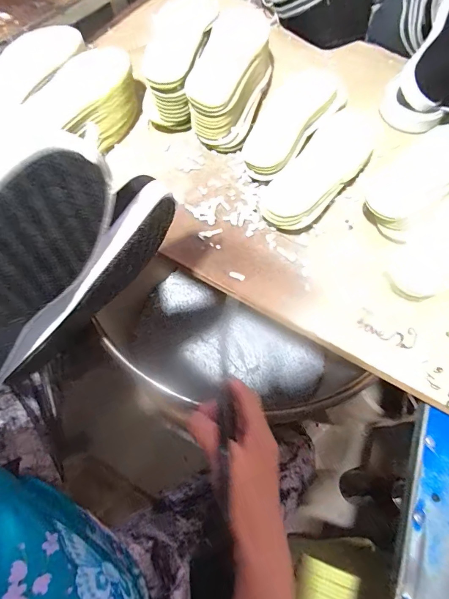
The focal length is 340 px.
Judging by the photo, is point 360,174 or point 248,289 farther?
point 360,174

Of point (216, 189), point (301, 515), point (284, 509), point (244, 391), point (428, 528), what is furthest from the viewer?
point (301, 515)

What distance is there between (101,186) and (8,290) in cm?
10.2

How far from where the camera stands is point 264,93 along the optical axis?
557 mm

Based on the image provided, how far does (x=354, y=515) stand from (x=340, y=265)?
0.774 metres

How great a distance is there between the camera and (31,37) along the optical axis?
0.511m

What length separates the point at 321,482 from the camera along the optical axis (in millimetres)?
910

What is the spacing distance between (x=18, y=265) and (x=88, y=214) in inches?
2.29

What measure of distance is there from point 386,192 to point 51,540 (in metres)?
0.553

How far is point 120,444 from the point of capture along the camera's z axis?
0.927 metres

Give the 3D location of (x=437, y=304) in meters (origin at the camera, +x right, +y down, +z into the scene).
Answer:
(0.279, 0.006, 0.439)

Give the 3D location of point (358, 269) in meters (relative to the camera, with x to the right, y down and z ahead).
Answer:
(0.181, -0.041, 0.455)

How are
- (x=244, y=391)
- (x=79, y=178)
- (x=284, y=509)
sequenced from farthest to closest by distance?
(x=284, y=509)
(x=244, y=391)
(x=79, y=178)

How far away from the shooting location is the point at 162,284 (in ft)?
3.163

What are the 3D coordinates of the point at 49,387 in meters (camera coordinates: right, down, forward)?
(-0.270, 0.135, 0.517)

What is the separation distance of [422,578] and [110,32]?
37.35 inches

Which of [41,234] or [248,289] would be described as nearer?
[41,234]

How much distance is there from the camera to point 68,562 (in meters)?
0.216

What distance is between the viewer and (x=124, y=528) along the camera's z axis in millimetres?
411

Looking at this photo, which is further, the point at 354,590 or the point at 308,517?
the point at 308,517

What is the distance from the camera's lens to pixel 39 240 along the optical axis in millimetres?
223

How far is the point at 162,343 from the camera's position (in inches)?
33.89

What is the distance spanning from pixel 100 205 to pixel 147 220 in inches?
1.98
